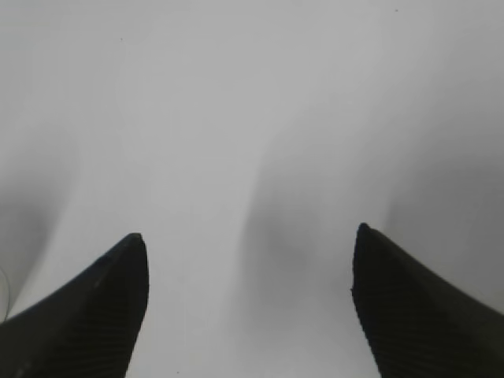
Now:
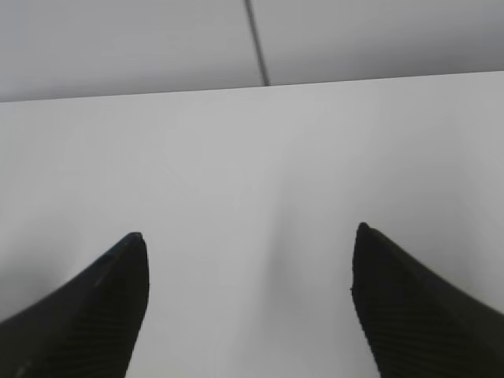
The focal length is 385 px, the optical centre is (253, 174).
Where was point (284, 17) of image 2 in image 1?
out of view
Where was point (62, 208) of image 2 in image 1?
[86, 135]
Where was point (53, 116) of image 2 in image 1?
[81, 17]
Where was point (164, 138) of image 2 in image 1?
[208, 51]
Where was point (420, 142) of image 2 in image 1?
out of view
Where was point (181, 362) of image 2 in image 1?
[209, 351]
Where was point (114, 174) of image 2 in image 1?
[145, 97]
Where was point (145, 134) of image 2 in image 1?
[184, 44]
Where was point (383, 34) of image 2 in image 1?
out of view
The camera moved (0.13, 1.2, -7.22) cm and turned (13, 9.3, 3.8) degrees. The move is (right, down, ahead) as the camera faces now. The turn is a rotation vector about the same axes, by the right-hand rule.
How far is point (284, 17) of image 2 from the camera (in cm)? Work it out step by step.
Match in image 1: out of view, so can't triangulate
Estimated depth ≈ 32.0 cm
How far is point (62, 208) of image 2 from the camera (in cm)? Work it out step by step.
Match in image 1: (86, 135)
Lens distortion: small
Without the rotation = (86, 135) rotated by (-13, -9.3, -3.8) degrees = (4, 238)
Parallax in x = 4 − 62 = -58 px
Pixels from centre = 4 − 253 = -249 px
Depth = (focal length × move right − pixels from centre × move ahead) ÷ parallax = (385 × 0.13 − (-249) × (-7.22)) ÷ (-58) = (50.05 − 1797.78) ÷ (-58) = -1747.73 ÷ (-58) = 30.1 cm
